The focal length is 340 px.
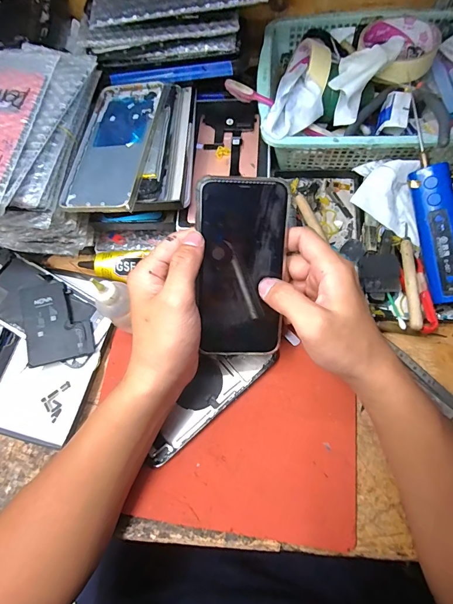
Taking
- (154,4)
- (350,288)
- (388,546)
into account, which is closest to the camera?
(350,288)

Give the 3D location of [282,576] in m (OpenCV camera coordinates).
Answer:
(0.068, 0.333, 0.411)

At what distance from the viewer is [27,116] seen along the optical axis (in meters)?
0.305

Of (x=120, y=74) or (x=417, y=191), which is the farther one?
(x=120, y=74)

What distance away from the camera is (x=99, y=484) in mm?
264

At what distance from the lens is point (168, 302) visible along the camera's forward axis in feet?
0.808

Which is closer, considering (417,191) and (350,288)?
(350,288)

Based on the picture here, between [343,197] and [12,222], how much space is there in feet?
1.164

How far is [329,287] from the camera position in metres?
0.261

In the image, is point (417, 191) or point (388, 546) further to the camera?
point (417, 191)

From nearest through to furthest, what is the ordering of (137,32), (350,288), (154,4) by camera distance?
(350,288)
(154,4)
(137,32)

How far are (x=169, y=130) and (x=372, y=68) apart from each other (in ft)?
0.707

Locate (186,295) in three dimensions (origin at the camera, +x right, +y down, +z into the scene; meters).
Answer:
(-0.029, -0.005, 0.249)

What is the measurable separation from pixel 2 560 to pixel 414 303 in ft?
1.307

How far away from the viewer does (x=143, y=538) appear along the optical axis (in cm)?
30.8

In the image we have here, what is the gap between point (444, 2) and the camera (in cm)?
38.2

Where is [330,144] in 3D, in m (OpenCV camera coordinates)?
(0.107, -0.162, 0.350)

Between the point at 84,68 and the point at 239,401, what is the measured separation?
1.178ft

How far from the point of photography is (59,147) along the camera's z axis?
32.7 cm

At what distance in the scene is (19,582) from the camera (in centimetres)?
24.7

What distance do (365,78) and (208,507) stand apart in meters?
0.444

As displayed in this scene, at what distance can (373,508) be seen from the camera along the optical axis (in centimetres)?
29.9

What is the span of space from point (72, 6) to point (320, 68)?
30.6cm
